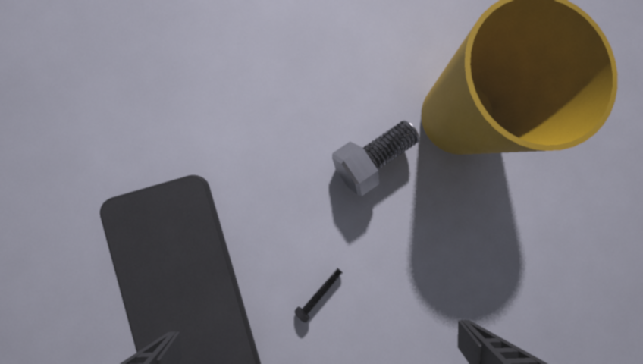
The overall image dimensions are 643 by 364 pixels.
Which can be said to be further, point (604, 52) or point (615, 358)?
point (615, 358)

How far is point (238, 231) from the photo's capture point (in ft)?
0.706

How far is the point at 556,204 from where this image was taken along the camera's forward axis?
0.241 meters

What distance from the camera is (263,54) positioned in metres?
0.228

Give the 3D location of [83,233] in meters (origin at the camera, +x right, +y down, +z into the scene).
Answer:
(-0.160, 0.035, 0.205)

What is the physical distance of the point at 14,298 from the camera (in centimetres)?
19.8

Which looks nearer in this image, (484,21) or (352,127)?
(484,21)

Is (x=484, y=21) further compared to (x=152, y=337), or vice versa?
(x=152, y=337)

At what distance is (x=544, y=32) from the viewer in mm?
180

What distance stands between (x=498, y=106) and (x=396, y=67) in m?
0.083

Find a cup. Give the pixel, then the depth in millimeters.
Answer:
[524,82], 208 millimeters

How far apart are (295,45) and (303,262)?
6.37 inches

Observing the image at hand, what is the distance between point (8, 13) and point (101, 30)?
0.205 feet

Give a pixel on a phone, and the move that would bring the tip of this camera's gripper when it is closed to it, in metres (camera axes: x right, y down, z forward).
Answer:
(178, 271), offset (-0.094, 0.001, 0.087)

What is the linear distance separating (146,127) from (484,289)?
274 millimetres

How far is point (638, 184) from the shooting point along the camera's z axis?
0.817 ft

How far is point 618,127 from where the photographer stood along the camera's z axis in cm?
25.2

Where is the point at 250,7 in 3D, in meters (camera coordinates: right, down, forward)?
(-0.054, -0.132, 0.231)

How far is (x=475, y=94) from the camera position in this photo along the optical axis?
0.502 ft

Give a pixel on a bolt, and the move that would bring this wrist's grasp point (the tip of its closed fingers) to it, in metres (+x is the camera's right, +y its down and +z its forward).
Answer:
(316,297), offset (-0.003, 0.020, 0.095)
